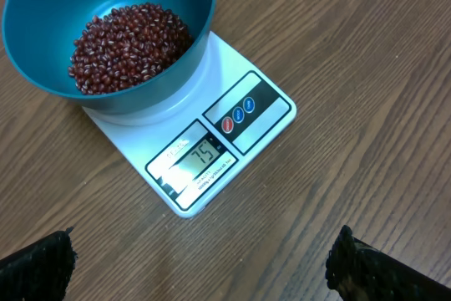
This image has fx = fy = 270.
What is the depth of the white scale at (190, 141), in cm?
26.3
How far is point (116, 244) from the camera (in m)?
0.250
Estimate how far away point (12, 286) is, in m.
0.068
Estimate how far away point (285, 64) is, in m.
0.290
